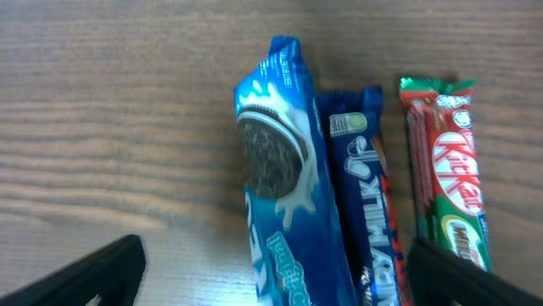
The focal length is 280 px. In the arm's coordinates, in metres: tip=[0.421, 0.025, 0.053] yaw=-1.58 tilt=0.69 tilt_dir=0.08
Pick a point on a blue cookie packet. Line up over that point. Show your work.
Blue cookie packet: at (302, 277)
Where the gripper would land: (275, 245)
Gap right in the picture: about 0.012 m
Gap up in the picture: about -0.013 m
Picture right, in the arm's axes = (cos(yaw), sin(yaw)) = (cos(-1.58), sin(-1.58)) = (-0.009, -1.000)
Picture up, in the arm's axes = (-sin(yaw), cos(yaw)) = (1.000, -0.009)
Move = gap right * picture right + gap up * picture up = 0.012 * (-0.009, -1.000) + (-0.013) * (1.000, -0.009) = (-0.013, -0.012) m
Goal = tip + move = (0.421, 0.025) + (-0.013, -0.012) = (0.408, 0.013) m
Length of the move = sqrt((-0.013)^2 + (-0.012)^2) = 0.018 m
Lined up before the move (within 0.02 m)? 0.018 < 0.02, so yes
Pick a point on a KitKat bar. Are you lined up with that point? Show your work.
KitKat bar: at (436, 101)
Where the gripper would land: (275, 245)
Gap right in the picture: about 0.085 m
Gap up in the picture: about 0.073 m
Picture right, in the arm's axes = (cos(yaw), sin(yaw)) = (cos(-1.58), sin(-1.58)) = (-0.009, -1.000)
Picture up, in the arm's axes = (-sin(yaw), cos(yaw)) = (1.000, -0.009)
Move = gap right * picture right + gap up * picture up = 0.085 * (-0.009, -1.000) + 0.073 * (1.000, -0.009) = (0.072, -0.086) m
Goal = tip + move = (0.421, 0.025) + (0.072, -0.086) = (0.493, -0.061) m
Length of the move = sqrt(0.072^2 + (-0.086)^2) = 0.112 m
Lined up (within 0.02 m)? 0.112 >= 0.02, so no
